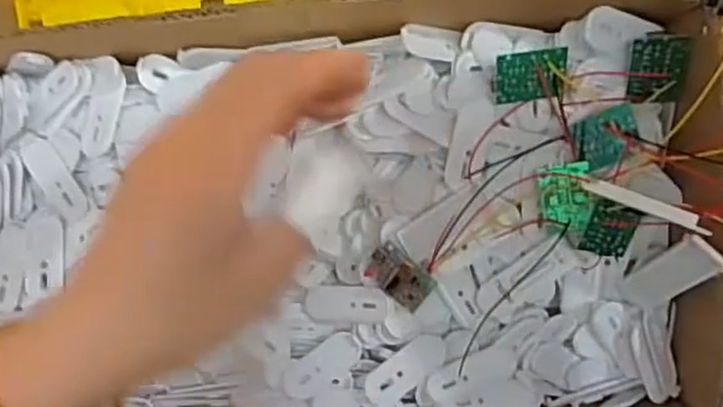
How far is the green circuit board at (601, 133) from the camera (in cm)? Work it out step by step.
Endpoints: (573, 146), (637, 130)
Actual size ≈ 3.3 cm
Size in the image = sqrt((637 - 573)^2 + (146 - 130)^2) = 66 px
Focal length ≈ 660 px
Distance = focal length * actual size / size in the image = 660 * 3.3 / 66 = 33.0 cm
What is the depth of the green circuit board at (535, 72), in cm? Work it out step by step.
Endpoints: (493, 80), (565, 71)
Actual size ≈ 3.6 cm
Size in the image = sqrt((565 - 493)^2 + (80 - 71)^2) = 73 px
Distance = focal length * actual size / size in the image = 660 * 3.6 / 73 = 32.5 cm
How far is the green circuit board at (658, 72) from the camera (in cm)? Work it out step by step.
Endpoints: (660, 33), (660, 102)
Actual size ≈ 3.3 cm
Size in the image = 102 - 33 = 69 px
Distance = focal length * actual size / size in the image = 660 * 3.3 / 69 = 31.6 cm
